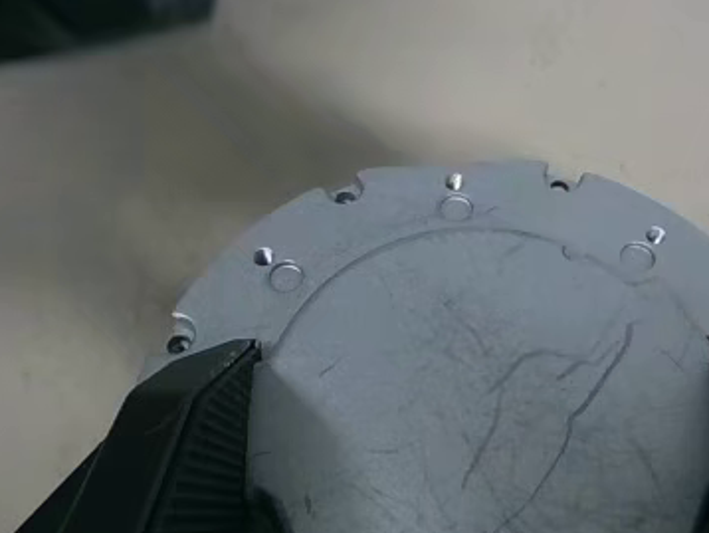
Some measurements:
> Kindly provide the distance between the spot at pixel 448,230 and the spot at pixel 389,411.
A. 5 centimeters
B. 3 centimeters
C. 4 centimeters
B
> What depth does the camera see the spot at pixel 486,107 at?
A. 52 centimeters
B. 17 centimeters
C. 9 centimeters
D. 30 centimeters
B
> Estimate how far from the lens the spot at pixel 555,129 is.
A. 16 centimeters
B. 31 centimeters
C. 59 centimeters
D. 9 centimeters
A
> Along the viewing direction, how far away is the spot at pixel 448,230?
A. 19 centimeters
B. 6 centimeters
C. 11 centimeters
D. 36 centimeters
C
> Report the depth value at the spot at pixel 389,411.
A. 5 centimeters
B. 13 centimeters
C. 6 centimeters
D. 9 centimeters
D
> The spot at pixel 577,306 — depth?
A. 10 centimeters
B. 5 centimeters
A
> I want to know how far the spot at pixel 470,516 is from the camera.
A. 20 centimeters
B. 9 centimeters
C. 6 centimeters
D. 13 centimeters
B
